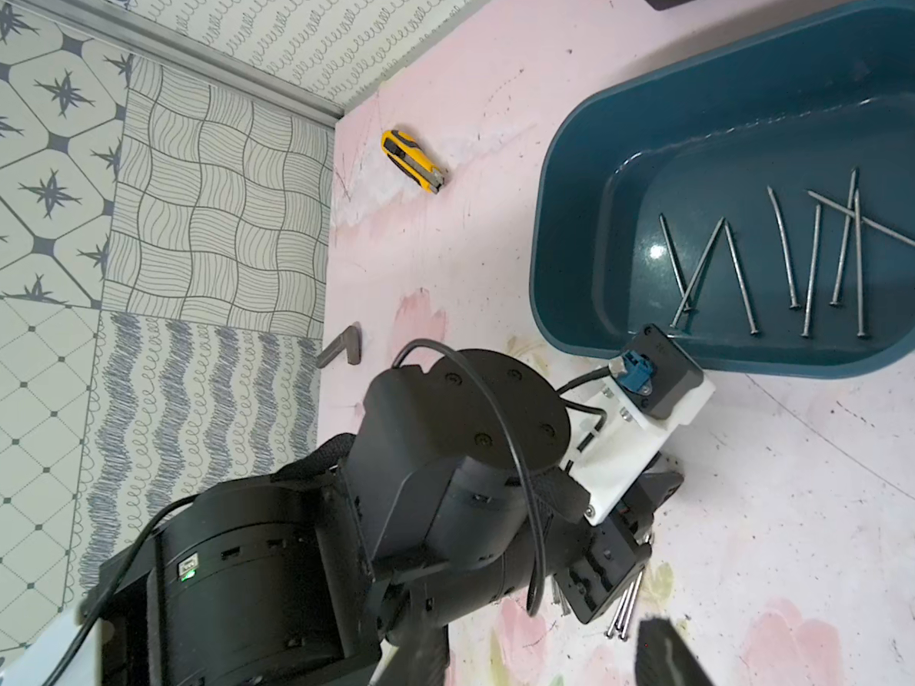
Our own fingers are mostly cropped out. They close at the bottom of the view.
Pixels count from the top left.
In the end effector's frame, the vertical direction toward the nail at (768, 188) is up.
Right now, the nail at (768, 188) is 12.1 inches from the gripper tips.
